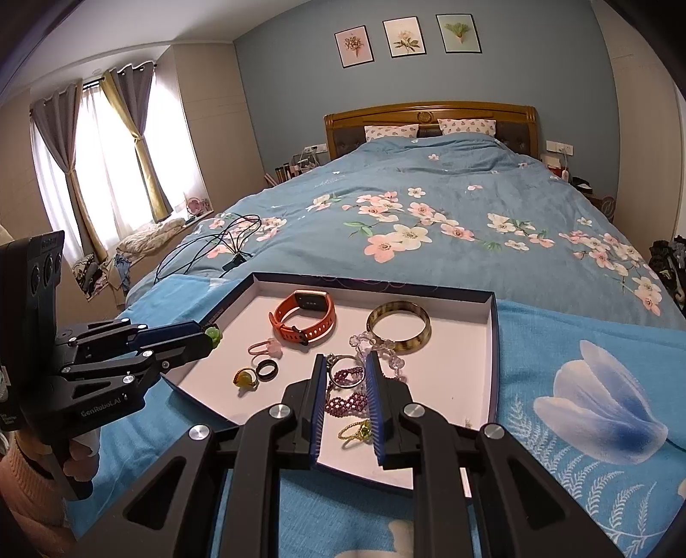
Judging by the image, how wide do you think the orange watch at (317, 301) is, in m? 0.07 metres
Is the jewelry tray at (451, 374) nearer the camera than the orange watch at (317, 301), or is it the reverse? The jewelry tray
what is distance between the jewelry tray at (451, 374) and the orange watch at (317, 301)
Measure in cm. 16 centimetres
